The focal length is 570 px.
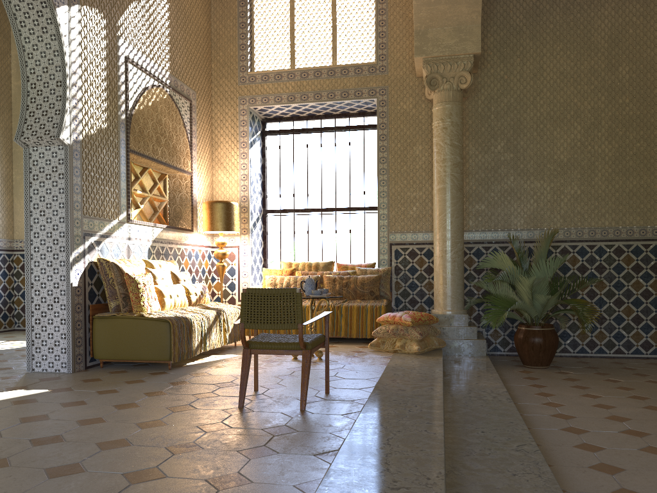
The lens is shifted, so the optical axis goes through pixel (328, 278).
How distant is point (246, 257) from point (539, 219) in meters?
6.17

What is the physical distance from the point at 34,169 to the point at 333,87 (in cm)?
646

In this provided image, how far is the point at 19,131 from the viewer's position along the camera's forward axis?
767cm

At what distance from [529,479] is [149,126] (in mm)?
8376

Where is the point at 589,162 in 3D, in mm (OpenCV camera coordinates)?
(5103, -2266, 11088)

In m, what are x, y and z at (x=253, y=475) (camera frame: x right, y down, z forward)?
(-0.50, 1.32, 3.80)

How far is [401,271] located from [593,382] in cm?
437

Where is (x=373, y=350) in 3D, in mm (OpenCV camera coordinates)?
(764, 1242, 9727)

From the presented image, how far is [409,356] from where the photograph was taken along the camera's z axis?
9.06m

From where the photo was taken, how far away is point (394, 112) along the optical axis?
11.8 meters

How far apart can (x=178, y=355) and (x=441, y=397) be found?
3.81 metres

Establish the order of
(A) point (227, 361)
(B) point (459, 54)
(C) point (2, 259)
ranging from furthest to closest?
(C) point (2, 259) > (B) point (459, 54) > (A) point (227, 361)

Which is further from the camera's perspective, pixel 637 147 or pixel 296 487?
pixel 637 147

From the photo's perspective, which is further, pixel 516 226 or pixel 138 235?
pixel 516 226

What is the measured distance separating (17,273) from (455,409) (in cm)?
1157

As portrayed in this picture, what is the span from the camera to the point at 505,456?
473 centimetres

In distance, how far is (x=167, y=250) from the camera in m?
10.5

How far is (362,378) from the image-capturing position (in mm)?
7224

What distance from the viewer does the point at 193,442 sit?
4.57 metres

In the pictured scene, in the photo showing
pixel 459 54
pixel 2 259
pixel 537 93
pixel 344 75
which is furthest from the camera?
pixel 2 259

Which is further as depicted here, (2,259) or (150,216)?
(2,259)

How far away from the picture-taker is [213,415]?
541 cm

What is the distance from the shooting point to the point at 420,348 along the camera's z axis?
9170 mm
